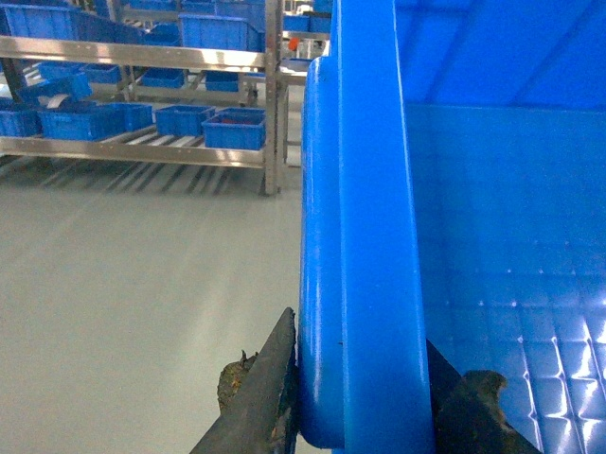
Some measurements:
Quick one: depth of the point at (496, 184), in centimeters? 27.0 cm.
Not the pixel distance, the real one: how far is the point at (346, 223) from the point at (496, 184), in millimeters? 231 mm.
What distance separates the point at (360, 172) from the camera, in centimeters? 8.1 cm.
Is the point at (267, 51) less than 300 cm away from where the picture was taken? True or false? True.
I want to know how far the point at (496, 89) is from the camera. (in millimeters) 269 mm.
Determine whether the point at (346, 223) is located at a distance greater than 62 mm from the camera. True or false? True.
